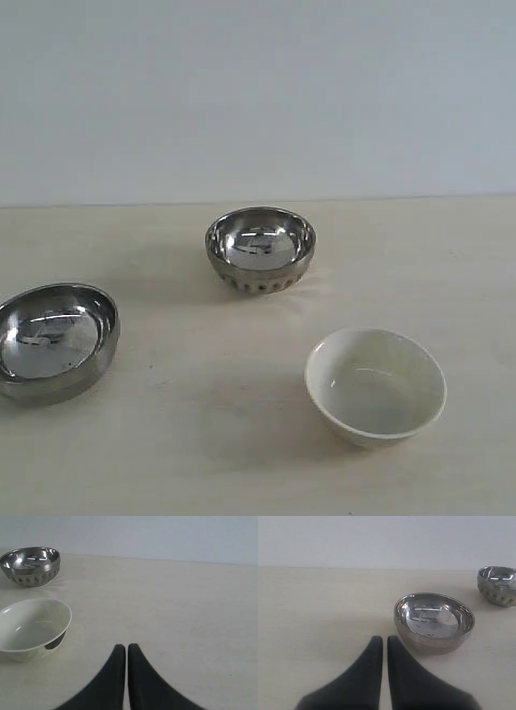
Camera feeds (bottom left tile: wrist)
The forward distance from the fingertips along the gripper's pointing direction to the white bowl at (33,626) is 24.4 cm.
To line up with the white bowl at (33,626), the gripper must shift left.
